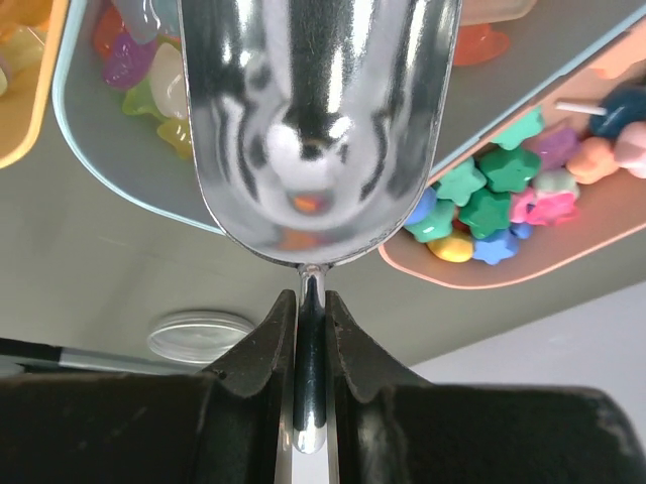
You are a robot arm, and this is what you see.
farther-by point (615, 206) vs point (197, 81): 8.0 centimetres
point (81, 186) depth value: 17.9 centimetres
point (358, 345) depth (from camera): 9.7 centimetres
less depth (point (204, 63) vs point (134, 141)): point (204, 63)
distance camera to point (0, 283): 24.4 centimetres
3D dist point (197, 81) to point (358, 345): 7.3 centimetres
